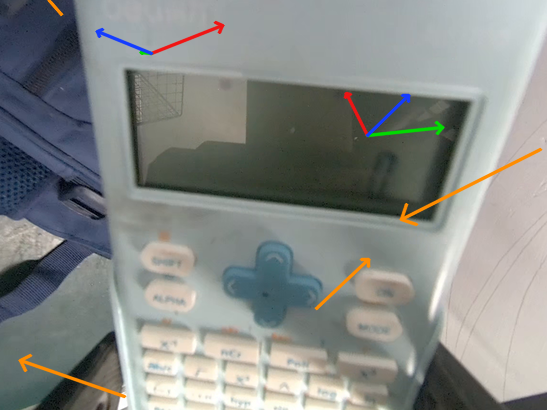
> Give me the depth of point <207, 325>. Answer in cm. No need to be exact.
8
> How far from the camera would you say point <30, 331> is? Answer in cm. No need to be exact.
28
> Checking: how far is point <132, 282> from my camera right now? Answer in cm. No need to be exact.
8
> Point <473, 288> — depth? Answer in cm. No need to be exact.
68
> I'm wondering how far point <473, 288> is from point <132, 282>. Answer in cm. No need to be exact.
75
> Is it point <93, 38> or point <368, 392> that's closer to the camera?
point <93, 38>
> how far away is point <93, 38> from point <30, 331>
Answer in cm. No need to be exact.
31
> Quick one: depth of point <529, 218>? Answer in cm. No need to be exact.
60
